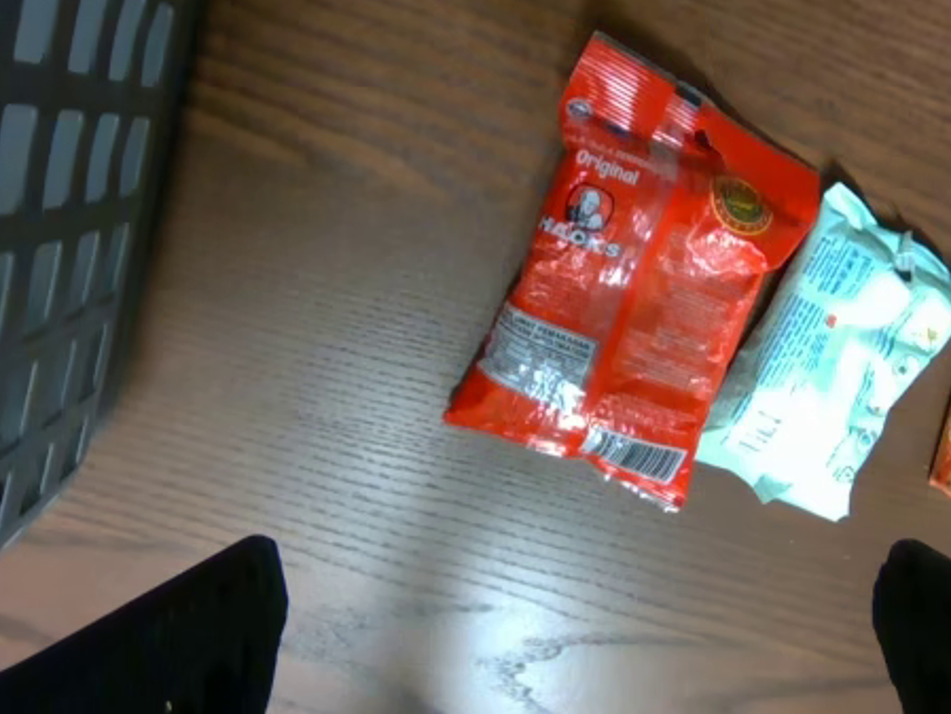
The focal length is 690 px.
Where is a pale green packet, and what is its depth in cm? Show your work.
Location: (869, 312)
Edges: (750, 485), (910, 237)
Size in the image = sqrt((910 - 750)^2 + (485 - 237)^2) = 295 px
Actual size ≈ 12.7 cm
Distance from the camera = focal length * actual size / size in the image = 690 * 12.7 / 295 = 29.7 cm
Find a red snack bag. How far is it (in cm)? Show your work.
Location: (680, 208)
Edges: (572, 455), (709, 105)
Size in the image = sqrt((709 - 572)^2 + (455 - 105)^2) = 376 px
Actual size ≈ 14.9 cm
Distance from the camera = focal length * actual size / size in the image = 690 * 14.9 / 376 = 27.3 cm
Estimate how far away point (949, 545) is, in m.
0.34
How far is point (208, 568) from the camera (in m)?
0.08
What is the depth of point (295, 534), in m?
0.32
